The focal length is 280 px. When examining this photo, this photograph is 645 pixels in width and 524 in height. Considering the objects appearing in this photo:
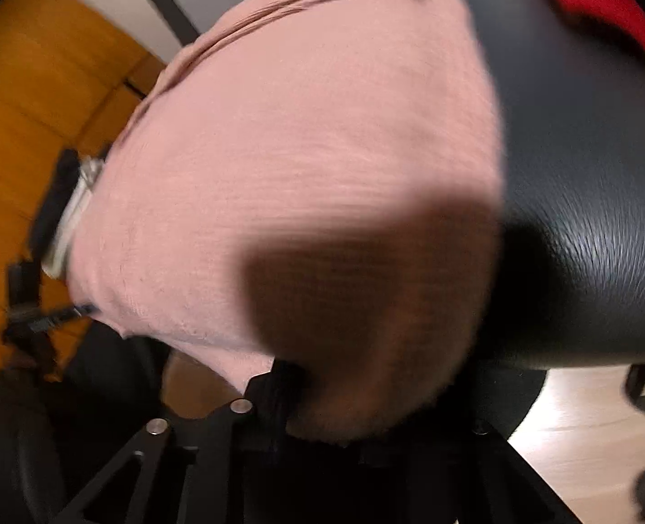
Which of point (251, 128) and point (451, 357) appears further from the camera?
point (251, 128)

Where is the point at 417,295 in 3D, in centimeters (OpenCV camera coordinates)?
(2.4, 0.8, 6.8)

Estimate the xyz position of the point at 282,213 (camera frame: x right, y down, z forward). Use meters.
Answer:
(-0.012, -0.015, 0.084)

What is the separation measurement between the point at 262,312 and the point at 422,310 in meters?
0.05

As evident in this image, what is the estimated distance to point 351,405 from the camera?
0.243 feet

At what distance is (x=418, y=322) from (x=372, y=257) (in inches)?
0.82

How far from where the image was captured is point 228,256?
0.307ft

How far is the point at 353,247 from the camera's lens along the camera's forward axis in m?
0.07

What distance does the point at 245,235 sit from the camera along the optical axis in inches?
3.55

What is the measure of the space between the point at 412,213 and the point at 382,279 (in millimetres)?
19

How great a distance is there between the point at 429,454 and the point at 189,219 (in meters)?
0.12

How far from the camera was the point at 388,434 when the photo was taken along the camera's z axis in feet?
0.22

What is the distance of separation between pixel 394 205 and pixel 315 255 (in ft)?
0.09

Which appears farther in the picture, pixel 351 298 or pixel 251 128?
pixel 251 128

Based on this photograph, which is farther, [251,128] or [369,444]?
[251,128]

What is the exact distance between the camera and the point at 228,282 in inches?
3.70

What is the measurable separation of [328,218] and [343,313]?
0.088 feet

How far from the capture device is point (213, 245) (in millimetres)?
98

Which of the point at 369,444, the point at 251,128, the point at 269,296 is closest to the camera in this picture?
the point at 369,444

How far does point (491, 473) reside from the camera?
0.04 meters

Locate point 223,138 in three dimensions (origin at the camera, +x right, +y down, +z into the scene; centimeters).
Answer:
(-4.9, -6.2, 12.3)

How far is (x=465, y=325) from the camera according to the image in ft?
0.22

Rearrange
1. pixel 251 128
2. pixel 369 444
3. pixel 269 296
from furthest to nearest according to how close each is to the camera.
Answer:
1. pixel 251 128
2. pixel 269 296
3. pixel 369 444
